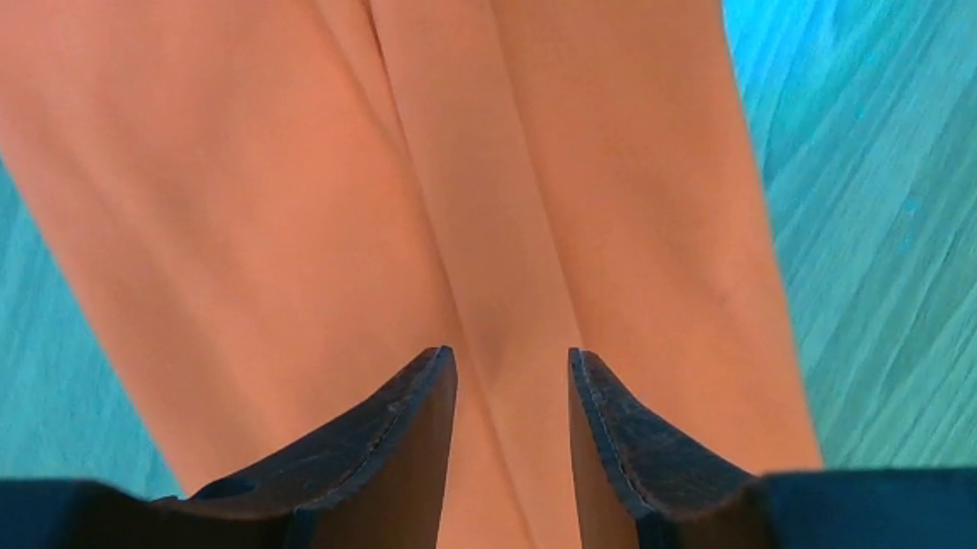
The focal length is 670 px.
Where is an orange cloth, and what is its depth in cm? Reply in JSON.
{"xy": [329, 126], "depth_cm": 18.6}
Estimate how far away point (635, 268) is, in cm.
20.4
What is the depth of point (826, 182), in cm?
20.2
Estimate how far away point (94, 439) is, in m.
0.21
